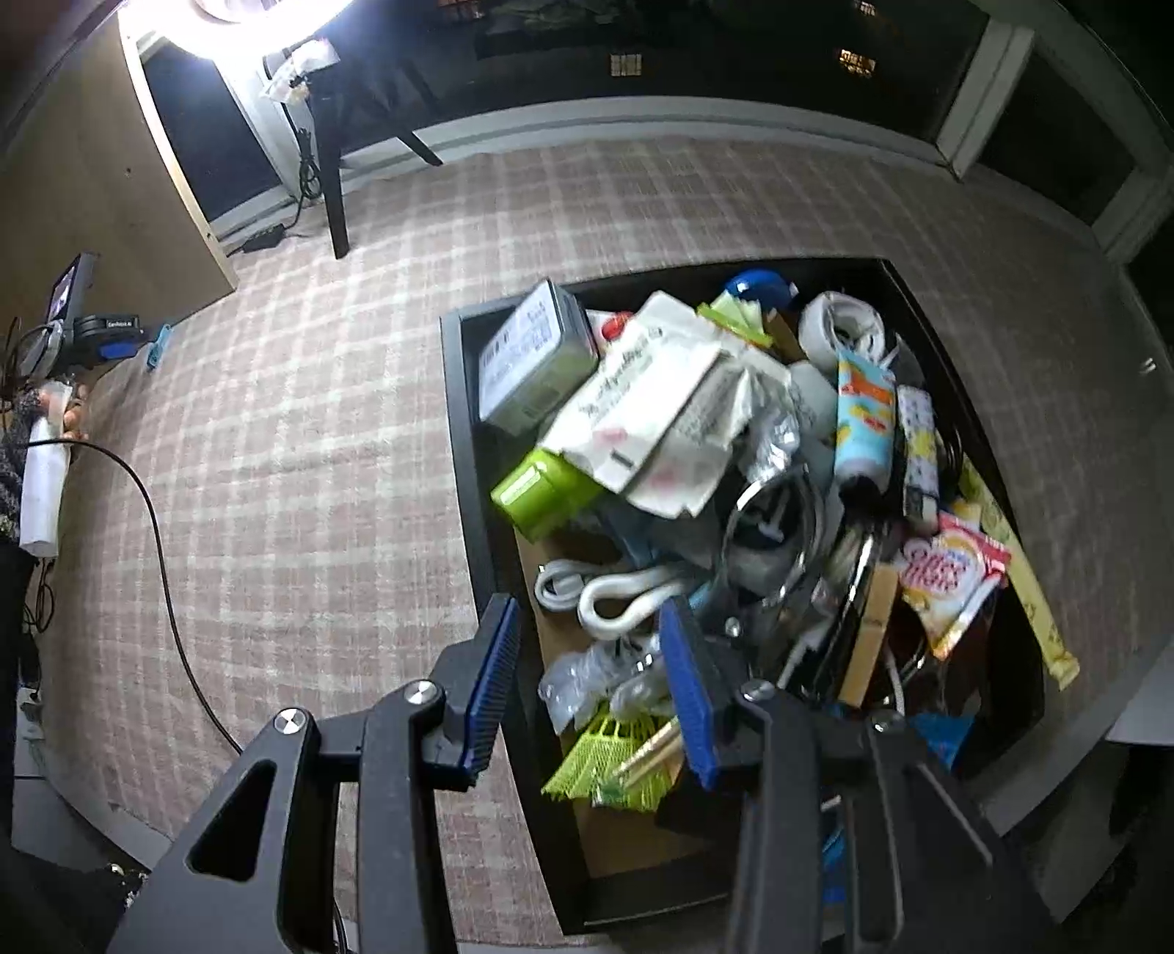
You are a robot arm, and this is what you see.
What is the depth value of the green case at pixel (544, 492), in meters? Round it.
Maybe 0.16m.
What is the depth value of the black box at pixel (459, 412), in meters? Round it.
Maybe 0.21m.
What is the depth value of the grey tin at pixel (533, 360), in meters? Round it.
Maybe 0.19m.
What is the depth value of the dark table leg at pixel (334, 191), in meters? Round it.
Maybe 0.26m.
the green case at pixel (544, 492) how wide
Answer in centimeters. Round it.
Around 3cm across.
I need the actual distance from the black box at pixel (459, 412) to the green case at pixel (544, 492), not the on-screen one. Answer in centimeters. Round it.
They're about 8cm apart.
